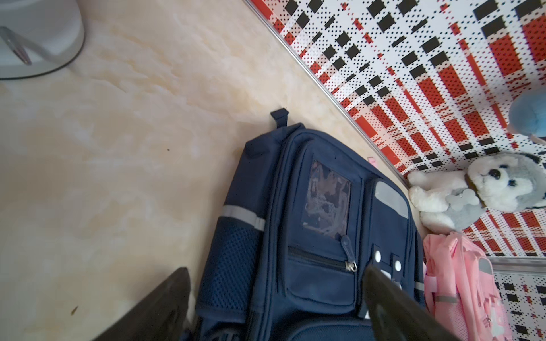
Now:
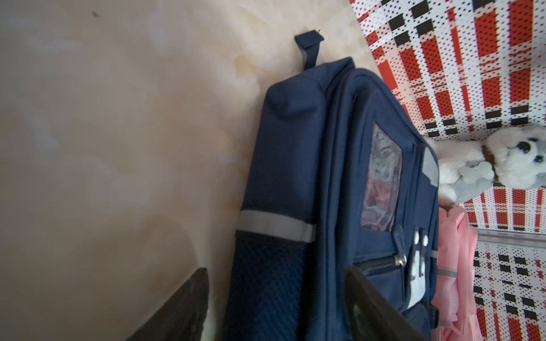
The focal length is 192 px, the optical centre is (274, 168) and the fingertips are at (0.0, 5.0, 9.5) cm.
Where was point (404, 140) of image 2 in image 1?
[348, 174]
